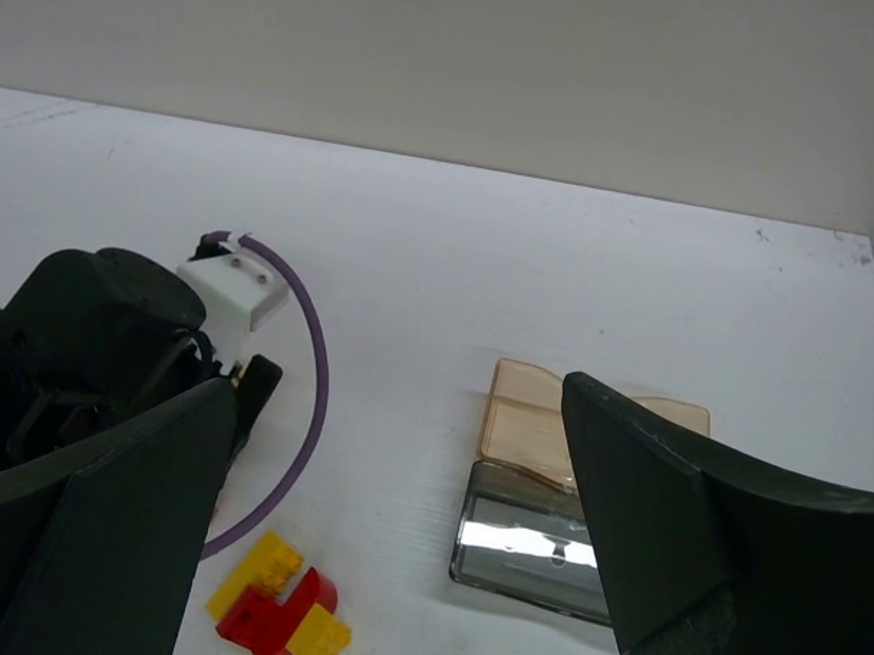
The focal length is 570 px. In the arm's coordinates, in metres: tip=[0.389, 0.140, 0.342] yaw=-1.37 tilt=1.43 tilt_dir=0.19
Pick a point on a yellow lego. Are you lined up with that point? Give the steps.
Yellow lego: at (273, 562)
Where the gripper would land, going straight down: (407, 568)
Gap right in the picture ≈ -0.093 m
Gap up in the picture ≈ 0.001 m
Picture right, in the arm's axes = (cos(yaw), sin(yaw)) = (cos(-1.37), sin(-1.37)) = (0.199, -0.980)
Picture up, in the arm's axes = (-sin(yaw), cos(yaw)) = (0.980, 0.199)
Move = gap right × picture right + gap up × picture up = -0.093 × (0.199, -0.980) + 0.001 × (0.980, 0.199) = (-0.018, 0.091) m
Target = tip + move = (0.389, 0.140) + (-0.018, 0.091) = (0.371, 0.231) m
Distance to move = √((-0.018)² + 0.091²) = 0.093 m
Lined up (within 0.02 m)? 0.093 ≥ 0.02, so no
